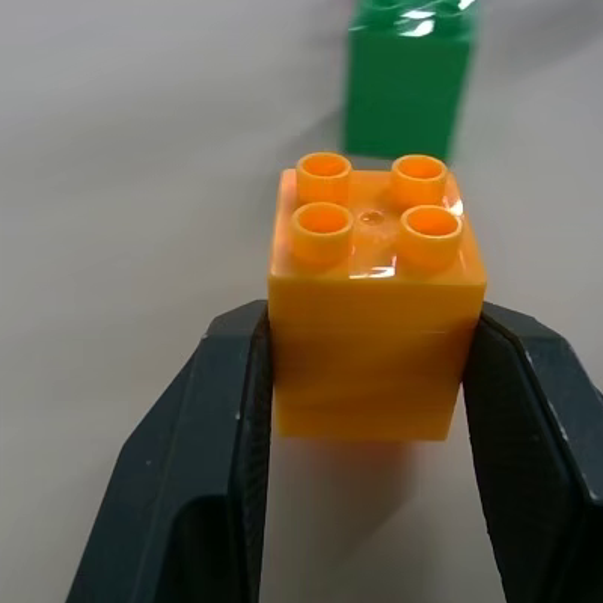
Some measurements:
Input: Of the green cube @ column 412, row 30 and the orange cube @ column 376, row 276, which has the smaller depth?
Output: The closer one is the orange cube.
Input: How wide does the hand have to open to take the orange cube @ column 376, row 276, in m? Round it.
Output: Best guess: 0.03m.
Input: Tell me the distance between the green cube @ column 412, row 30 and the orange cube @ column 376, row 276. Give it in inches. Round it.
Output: Approximately 4in.
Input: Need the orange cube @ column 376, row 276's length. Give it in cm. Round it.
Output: My estimate is 5cm.
